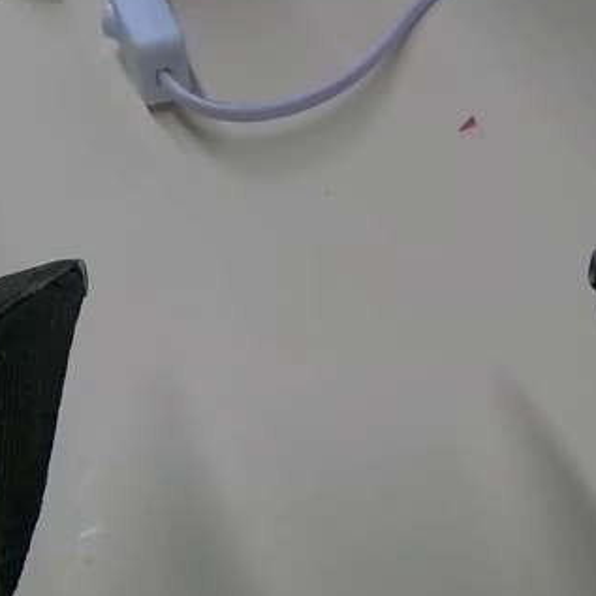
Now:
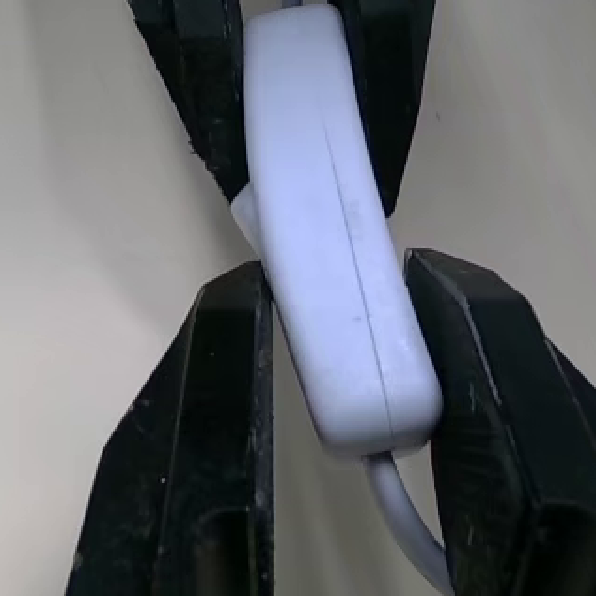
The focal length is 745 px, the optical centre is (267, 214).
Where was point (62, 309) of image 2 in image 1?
[177, 167]
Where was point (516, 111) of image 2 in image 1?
out of view
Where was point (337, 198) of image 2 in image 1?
moved
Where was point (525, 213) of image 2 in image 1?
[480, 56]
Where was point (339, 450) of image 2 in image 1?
moved
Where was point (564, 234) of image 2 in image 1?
[511, 64]
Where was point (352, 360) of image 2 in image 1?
moved
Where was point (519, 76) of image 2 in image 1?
out of view
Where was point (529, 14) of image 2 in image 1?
out of view
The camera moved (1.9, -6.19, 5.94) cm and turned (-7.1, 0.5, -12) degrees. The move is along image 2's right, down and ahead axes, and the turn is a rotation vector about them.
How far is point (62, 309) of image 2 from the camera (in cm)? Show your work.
Match in image 1: (177, 167)
Lens distortion: small
Without the rotation = (177, 167) rotated by (7.1, -0.5, 12) degrees = (191, 55)
Disparity in y = 55 - 309 = -254 px
Pixels from centre = 55 - 214 = -159 px
Depth = (focal length × move down - pixels from centre × move ahead) / disparity = (745 × (-6.19) - (-159) × 5.94) / (-254) = (-4611.55 - (-944.46)) / (-254) = -3667.09 / (-254) = 14.4 cm
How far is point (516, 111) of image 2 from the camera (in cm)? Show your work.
Match in image 1: out of view, so can't triangulate
Estimated depth ≈ 17.5 cm
